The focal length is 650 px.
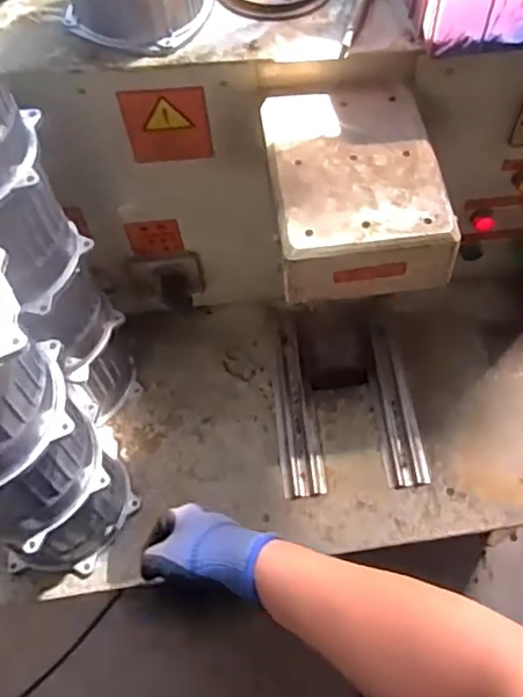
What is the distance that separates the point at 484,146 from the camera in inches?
28.86

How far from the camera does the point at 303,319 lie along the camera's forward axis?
0.928 metres

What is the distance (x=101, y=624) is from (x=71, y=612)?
0.068 m

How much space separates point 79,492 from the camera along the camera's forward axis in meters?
0.693

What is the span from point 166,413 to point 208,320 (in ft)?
0.473

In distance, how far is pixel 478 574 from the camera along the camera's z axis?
157.1cm

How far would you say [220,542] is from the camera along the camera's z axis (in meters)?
0.623

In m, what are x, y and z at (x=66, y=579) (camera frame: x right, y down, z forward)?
(-0.213, 0.254, 0.792)

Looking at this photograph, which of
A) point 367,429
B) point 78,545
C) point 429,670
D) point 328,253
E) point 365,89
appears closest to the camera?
point 429,670

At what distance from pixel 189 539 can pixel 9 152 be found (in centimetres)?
37.4

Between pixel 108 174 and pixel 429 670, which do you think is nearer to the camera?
pixel 429 670

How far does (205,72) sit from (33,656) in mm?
1309

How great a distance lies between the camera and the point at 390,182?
562mm

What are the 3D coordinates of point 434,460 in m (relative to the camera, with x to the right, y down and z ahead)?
(0.221, 0.141, 0.830)

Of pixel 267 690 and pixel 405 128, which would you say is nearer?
pixel 405 128

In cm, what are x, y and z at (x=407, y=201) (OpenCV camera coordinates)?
(12.8, -12.9, 55.3)

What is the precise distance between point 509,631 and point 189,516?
1.053ft

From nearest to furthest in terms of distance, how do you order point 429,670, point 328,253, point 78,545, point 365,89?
point 429,670
point 328,253
point 365,89
point 78,545

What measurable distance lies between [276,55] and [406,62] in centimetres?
12.8

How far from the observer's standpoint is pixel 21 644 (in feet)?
4.862

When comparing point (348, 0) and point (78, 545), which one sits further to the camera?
point (78, 545)

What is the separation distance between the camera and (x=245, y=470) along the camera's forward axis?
0.834 meters

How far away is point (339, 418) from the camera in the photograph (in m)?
0.865
